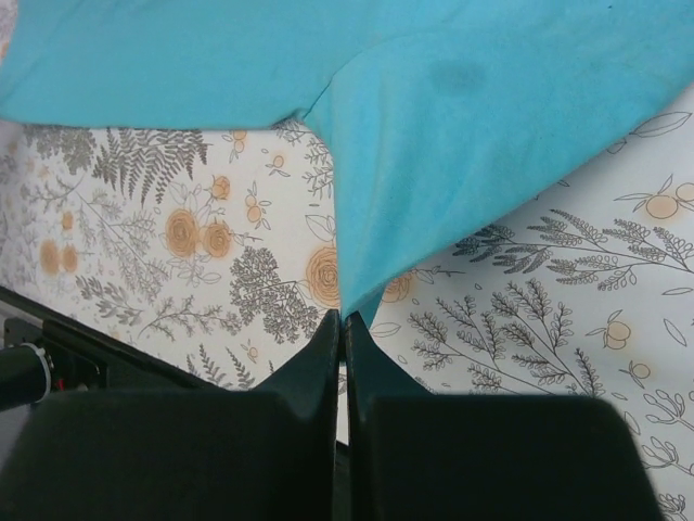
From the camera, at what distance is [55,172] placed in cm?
44.0

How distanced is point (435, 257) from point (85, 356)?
37.4cm

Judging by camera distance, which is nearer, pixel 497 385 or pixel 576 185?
pixel 576 185

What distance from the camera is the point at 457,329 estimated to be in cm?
24.0

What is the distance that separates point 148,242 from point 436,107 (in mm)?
278

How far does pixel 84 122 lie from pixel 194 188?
0.167m

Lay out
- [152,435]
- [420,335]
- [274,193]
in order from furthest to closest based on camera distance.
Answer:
[274,193], [420,335], [152,435]

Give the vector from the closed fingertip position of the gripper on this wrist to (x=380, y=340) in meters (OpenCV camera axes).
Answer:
(0.022, 0.027, 0.116)

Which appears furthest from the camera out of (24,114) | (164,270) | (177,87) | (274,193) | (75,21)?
(24,114)

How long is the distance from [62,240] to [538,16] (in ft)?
1.532

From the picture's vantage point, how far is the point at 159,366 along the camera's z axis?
1.226ft

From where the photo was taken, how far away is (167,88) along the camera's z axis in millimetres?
344

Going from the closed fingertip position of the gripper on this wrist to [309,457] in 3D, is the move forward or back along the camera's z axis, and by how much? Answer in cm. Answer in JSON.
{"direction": "back", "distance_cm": 9.8}

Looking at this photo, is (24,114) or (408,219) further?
(24,114)

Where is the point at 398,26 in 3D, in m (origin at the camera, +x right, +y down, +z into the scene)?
(0.029, -0.135, 0.240)

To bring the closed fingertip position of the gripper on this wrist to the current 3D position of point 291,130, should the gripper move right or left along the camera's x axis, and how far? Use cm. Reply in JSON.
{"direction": "left", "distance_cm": 3.7}

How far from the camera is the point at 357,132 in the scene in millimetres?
229

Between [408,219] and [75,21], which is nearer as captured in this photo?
[408,219]

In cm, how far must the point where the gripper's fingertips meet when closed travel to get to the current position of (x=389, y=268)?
5.9

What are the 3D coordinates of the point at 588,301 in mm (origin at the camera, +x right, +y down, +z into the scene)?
(118, 18, 207)

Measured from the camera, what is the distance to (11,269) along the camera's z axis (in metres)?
0.503

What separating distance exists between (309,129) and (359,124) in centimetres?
6.2

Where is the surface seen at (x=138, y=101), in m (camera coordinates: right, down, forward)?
(-0.180, -0.141, 0.364)

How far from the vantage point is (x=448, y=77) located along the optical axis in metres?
0.208

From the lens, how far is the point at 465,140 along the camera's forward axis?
0.204 m

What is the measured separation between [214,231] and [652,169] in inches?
11.00

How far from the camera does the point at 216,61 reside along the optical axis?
31.6 cm
